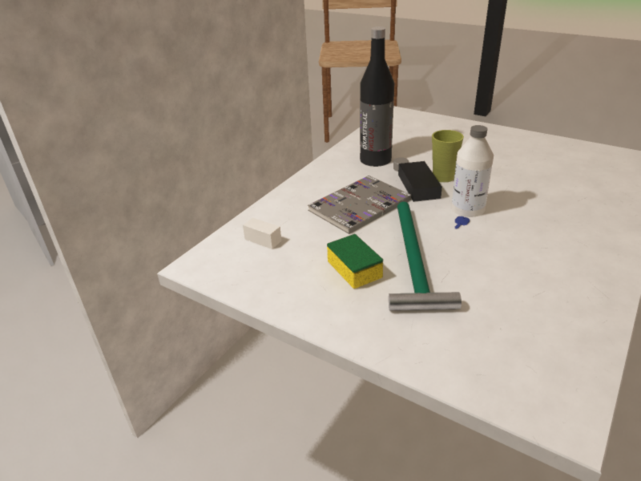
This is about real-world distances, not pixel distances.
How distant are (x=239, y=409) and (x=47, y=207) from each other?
31.86 inches

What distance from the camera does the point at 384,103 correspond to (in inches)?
45.09

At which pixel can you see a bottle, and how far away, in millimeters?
[376,105], 1145 millimeters

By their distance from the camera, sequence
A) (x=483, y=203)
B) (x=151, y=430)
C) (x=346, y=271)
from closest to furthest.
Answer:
(x=346, y=271) → (x=483, y=203) → (x=151, y=430)

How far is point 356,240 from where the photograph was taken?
919mm

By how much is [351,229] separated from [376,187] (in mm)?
165

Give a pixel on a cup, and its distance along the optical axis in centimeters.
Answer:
(445, 153), 110.8 centimeters

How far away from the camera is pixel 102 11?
1.019 m

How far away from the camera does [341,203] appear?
1077mm

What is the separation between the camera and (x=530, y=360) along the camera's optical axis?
2.404 ft

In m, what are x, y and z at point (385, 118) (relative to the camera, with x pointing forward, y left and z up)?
(1.167, -0.146, 0.273)

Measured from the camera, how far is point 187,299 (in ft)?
4.863

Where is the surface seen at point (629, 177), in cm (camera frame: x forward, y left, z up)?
(113.8, -67.3, 13.7)

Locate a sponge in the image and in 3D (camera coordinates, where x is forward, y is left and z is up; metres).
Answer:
[355,260], at (0.870, -0.058, -0.034)

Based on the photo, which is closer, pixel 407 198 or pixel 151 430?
pixel 407 198

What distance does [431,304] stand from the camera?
31.85 inches

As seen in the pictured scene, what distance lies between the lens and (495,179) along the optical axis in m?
1.155

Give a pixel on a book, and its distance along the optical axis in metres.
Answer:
(358,204), 1.072 metres

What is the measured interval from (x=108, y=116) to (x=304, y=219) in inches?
18.40

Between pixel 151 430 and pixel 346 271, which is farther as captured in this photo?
pixel 151 430

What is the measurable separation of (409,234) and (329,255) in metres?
0.155
